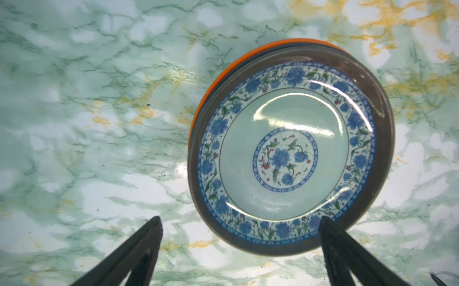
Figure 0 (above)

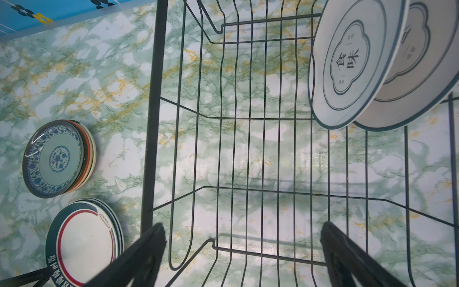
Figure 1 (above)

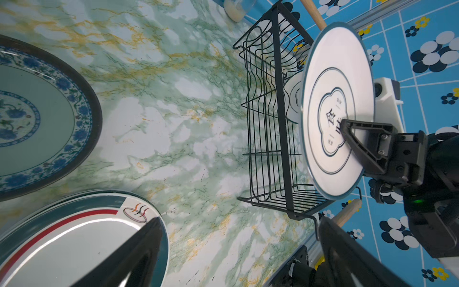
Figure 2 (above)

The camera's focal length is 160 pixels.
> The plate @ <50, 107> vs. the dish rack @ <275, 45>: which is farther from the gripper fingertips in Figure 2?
the dish rack
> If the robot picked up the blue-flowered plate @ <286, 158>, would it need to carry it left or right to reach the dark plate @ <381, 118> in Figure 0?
right
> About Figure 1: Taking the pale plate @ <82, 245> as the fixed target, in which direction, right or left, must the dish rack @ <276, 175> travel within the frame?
left
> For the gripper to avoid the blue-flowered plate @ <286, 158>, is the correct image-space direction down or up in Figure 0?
down
